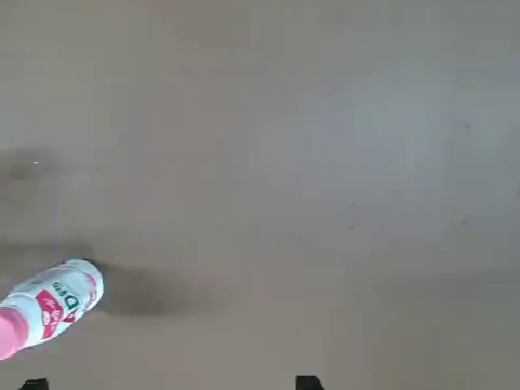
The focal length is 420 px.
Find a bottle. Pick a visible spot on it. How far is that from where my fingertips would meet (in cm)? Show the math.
Where the fingertips would meet: at (176, 380), depth ≈ 15.6 cm
Bottle: at (42, 307), depth ≈ 38.0 cm
Ahead = object depth - fingertip depth = 38.0 - 15.6 = 22.4 cm
Right of the fingertips ≈ -13.4 cm
Down from the fingertips ≈ 1.2 cm
Straight-line distance = sqrt(ahead^2 + right^2 + down^2) = sqrt(22.4^2 + (-13.4)^2 + 1.2^2) = 26.1 cm
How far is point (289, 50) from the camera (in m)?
0.484
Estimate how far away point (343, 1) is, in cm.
47.4
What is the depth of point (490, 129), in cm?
47.8
